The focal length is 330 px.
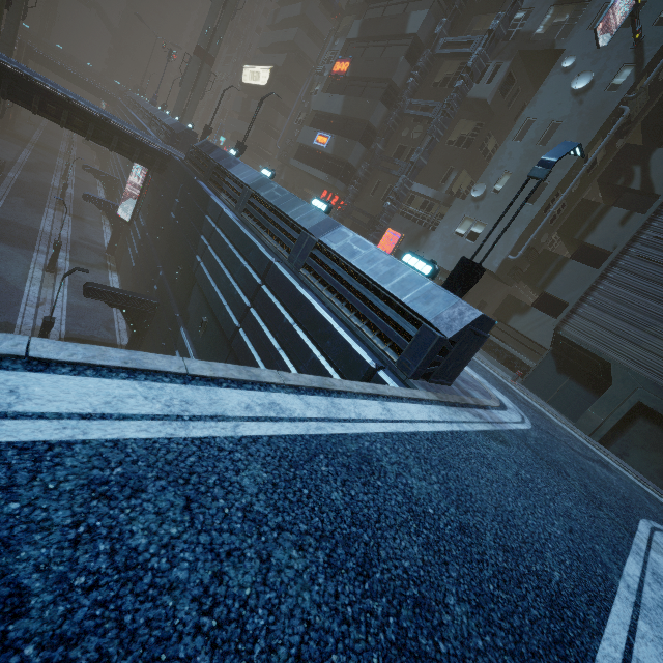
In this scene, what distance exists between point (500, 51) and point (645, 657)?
2860 centimetres

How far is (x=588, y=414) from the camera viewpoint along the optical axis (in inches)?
525

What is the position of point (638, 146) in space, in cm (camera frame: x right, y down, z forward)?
(1517, -913, 1638)

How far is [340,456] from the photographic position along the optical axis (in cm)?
361

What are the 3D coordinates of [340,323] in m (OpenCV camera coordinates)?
(0.24, -0.21, 8.91)

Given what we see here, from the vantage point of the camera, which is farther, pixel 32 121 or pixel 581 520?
pixel 32 121

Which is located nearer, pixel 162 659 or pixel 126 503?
pixel 162 659

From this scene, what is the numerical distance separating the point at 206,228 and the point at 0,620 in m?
17.1

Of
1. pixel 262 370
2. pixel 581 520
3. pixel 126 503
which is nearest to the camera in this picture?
pixel 126 503

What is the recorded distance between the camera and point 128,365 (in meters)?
3.06

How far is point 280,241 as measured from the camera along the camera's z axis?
1260 cm

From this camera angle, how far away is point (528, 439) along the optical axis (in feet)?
27.1

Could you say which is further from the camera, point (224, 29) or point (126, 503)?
point (224, 29)

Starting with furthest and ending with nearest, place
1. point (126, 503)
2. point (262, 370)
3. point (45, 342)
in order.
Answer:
point (262, 370) > point (45, 342) > point (126, 503)

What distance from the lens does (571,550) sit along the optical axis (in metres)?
4.54

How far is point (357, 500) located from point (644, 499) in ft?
36.1

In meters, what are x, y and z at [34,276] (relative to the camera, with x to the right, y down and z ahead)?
(-21.15, -3.95, 23.62)

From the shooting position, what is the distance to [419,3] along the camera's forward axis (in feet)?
76.9

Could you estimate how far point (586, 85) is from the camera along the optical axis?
676 inches

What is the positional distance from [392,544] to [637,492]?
11.1 meters

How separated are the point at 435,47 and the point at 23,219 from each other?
3662cm

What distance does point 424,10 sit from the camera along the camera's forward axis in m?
22.4

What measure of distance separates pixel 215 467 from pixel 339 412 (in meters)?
2.05
